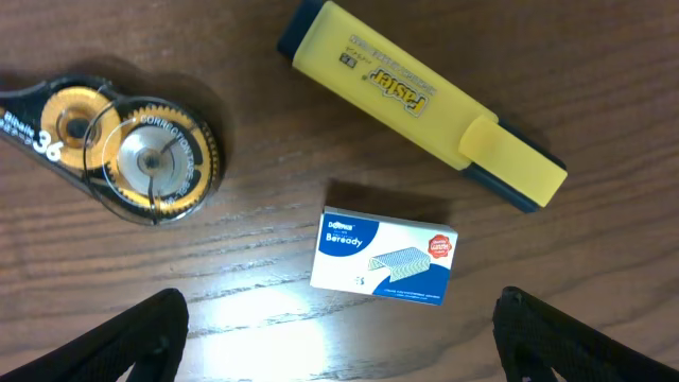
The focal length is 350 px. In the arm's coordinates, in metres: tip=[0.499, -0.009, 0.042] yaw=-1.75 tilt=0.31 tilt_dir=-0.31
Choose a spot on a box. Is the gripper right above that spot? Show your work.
Box: at (383, 256)
Going straight down, the gripper lands at: (332, 270)
Gap right in the image ≈ 0.019 m
Gap up in the image ≈ 0.006 m
Image right, in the arm's axes = (cos(yaw), sin(yaw)) = (cos(-1.75), sin(-1.75)) = (-0.178, -0.984)
Image up, in the arm's axes = (-sin(yaw), cos(yaw)) = (0.984, -0.178)
Move = gap right × image right + gap up × image up = 0.019 × (-0.178, -0.984) + 0.006 × (0.984, -0.178) = (0.003, -0.020) m
Goal = tip + move = (0.499, -0.009) + (0.003, -0.020) = (0.502, -0.029) m
Distance to move = √(0.003² + (-0.020)²) = 0.02022 m
Lined up (within 0.02 m)? 0.02022 ≥ 0.02, so no
